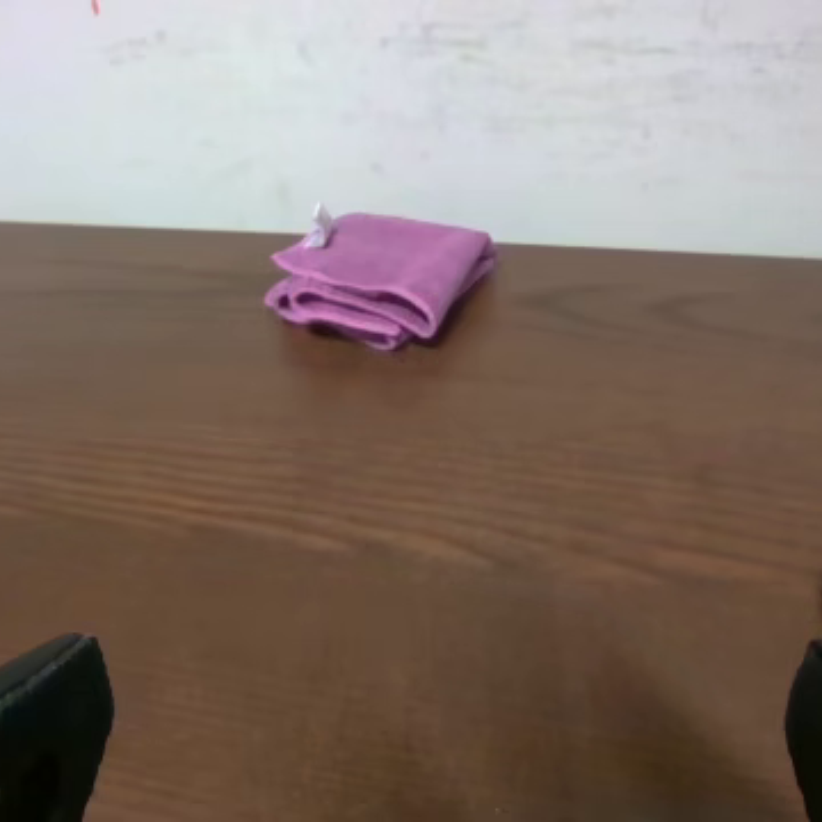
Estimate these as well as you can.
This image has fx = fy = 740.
Input: What would the camera-frame (x right, y down, z forward) coordinates of the white tag be, in millimeters, if you shifted the origin to the gripper's fingertips?
Output: -84, -151, 405
